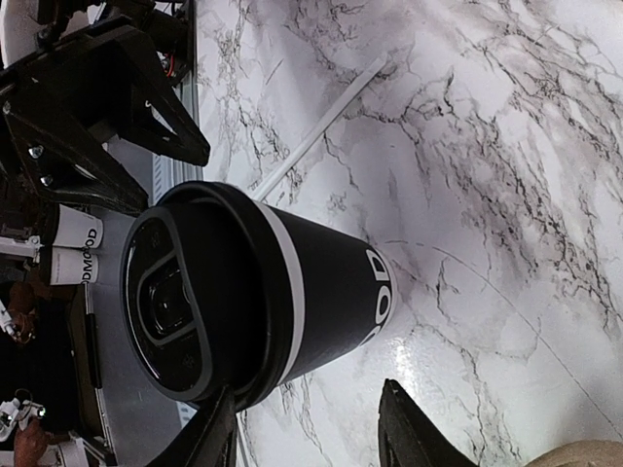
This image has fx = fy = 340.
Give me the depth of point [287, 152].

Approx. 25.8 centimeters.

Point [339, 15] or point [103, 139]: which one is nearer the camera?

Point [103, 139].

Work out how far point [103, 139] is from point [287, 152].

Approx. 13.8 centimeters.

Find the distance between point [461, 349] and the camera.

Approx. 15.5 centimeters.

